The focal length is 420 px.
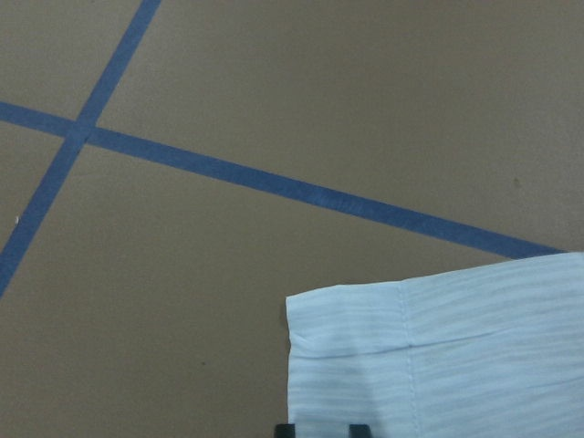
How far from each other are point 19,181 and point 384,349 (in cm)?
18.2

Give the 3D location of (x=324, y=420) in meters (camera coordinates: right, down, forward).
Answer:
(0.012, 0.076, 0.162)

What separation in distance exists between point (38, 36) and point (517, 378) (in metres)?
0.286

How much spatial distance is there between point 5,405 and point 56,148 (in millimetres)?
115

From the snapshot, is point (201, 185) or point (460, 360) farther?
point (201, 185)

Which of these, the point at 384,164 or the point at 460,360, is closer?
the point at 460,360

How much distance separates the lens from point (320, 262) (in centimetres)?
18.6

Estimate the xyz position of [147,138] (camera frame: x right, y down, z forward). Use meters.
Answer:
(-0.071, -0.041, 0.207)

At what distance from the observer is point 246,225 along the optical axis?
7.55 inches

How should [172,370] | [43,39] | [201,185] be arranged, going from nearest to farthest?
[172,370] → [201,185] → [43,39]

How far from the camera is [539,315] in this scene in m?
0.176

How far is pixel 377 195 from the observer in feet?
0.649

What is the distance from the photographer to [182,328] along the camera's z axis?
0.575 feet

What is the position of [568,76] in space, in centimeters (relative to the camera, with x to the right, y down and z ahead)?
(14.6, -7.7, 22.4)

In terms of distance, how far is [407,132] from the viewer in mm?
210

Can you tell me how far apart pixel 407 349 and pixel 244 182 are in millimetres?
102

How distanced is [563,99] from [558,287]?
10.2cm

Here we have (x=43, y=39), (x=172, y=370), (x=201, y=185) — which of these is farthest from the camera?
(x=43, y=39)

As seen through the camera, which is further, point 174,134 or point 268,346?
point 174,134

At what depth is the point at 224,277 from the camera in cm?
18.3

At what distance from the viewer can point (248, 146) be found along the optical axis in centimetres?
20.6

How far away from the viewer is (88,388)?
0.167m

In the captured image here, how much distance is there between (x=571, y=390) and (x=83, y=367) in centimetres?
19.4
